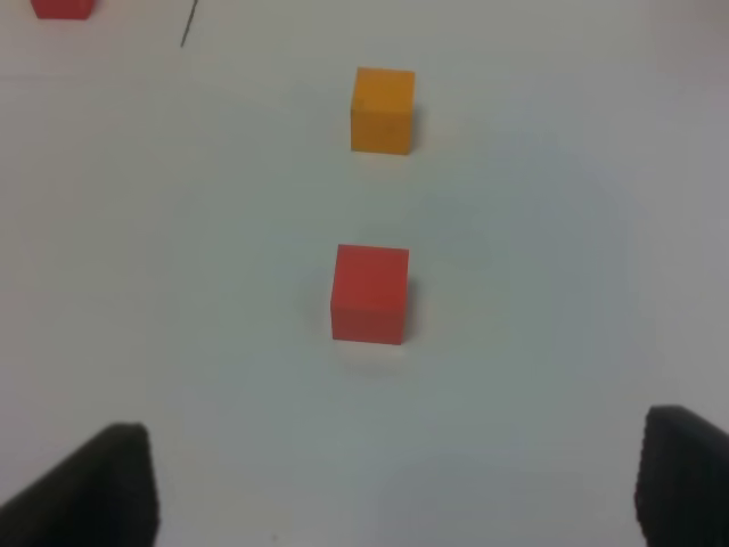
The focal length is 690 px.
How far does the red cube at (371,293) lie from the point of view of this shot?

Approximately 368 millimeters.

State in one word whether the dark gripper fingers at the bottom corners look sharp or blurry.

blurry

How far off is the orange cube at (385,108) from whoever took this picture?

Approximately 450 millimeters.

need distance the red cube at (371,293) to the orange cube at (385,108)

Approximately 144 millimeters.

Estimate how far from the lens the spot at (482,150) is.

Approximately 490 millimeters.

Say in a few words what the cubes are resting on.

a pale, smooth surface

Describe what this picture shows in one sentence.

A red cube and an orange cube sit on a pale, smooth surface, with part of another red object at the top left and blurry dark gripper fingers in the bottom corners.

